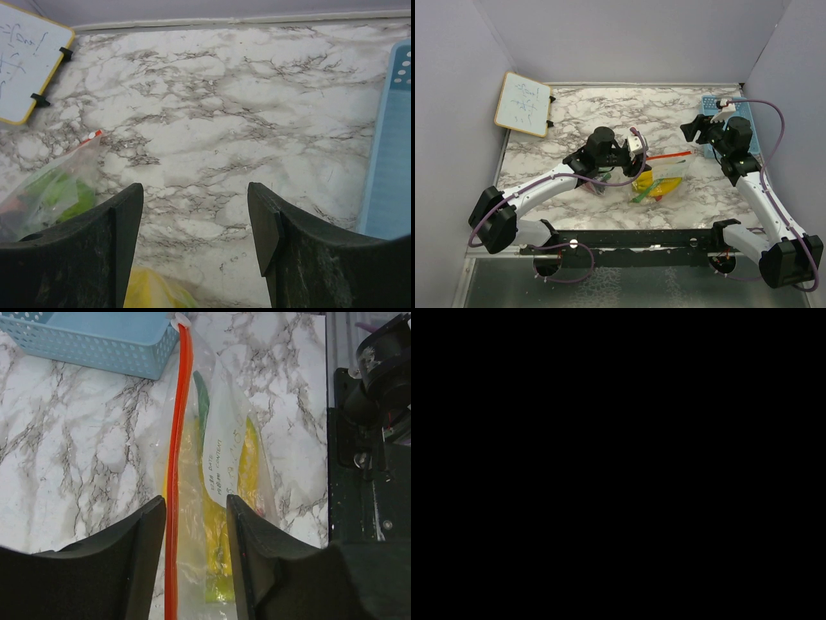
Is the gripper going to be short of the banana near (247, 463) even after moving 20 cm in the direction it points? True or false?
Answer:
false
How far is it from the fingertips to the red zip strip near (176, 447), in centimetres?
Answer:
4 cm
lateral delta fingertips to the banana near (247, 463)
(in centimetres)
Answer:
right by 5 cm
